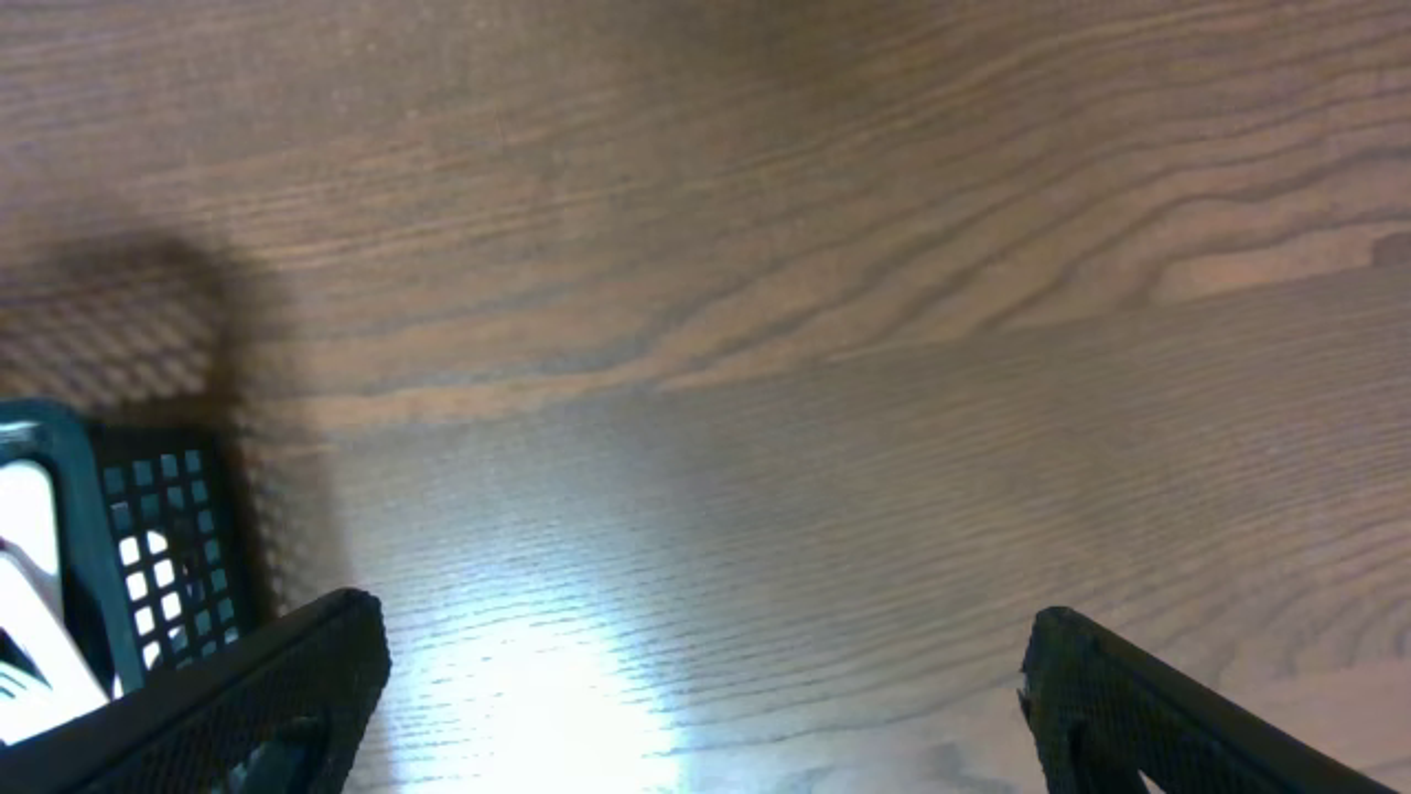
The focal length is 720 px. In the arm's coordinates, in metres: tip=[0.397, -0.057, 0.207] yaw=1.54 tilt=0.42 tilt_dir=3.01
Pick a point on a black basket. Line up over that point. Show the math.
Black basket: at (159, 605)
Spot straight below the gripper: (680, 466)
Offset right in the image ≈ -0.183 m
Offset up in the image ≈ -0.043 m
Image right, in the arm's axes = (cos(yaw), sin(yaw)) = (cos(1.54), sin(1.54)) = (0.031, 1.000)
Image up, in the arm's axes = (-sin(yaw), cos(yaw)) = (-1.000, 0.031)
Move = offset right · image right + offset up · image up = -0.183 · (0.031, 1.000) + (-0.043) · (-1.000, 0.031) = (0.037, -0.184) m
Goal = tip + move = (0.397, -0.057) + (0.037, -0.184) = (0.434, -0.241) m
Distance to move = √(0.037² + (-0.184)²) = 0.188 m
Lined up before the move (within 0.02 m)? 0.188 ≥ 0.02, so no
